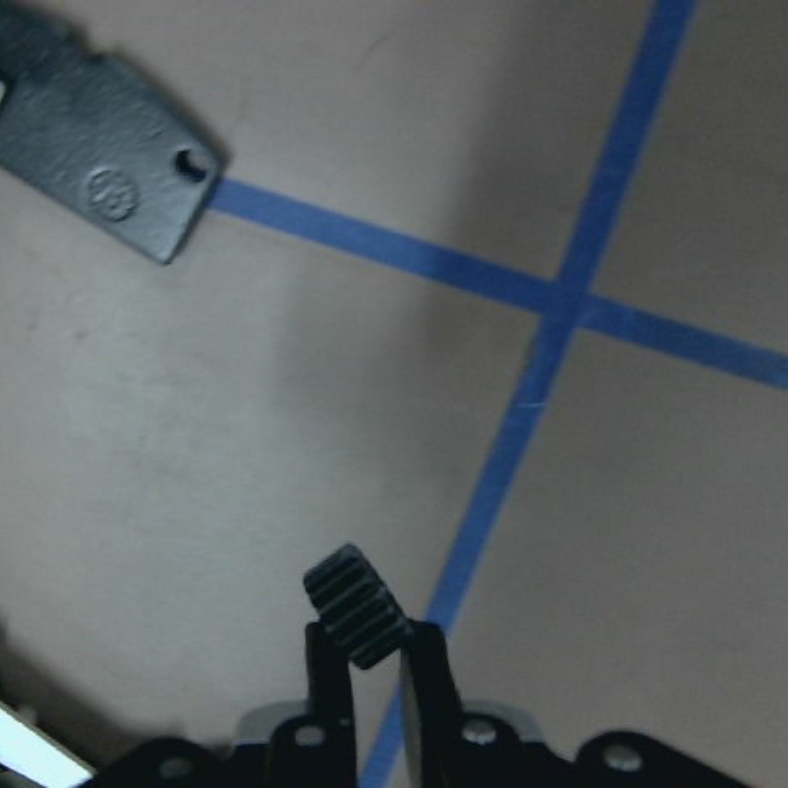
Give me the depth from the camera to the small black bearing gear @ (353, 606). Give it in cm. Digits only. 15.3
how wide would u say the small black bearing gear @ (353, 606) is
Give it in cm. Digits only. 1.5
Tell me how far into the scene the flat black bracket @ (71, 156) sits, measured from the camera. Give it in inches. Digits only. 8.0
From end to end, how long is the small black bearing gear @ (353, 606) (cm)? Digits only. 2.3
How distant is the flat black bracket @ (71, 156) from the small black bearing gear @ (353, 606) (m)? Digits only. 0.138
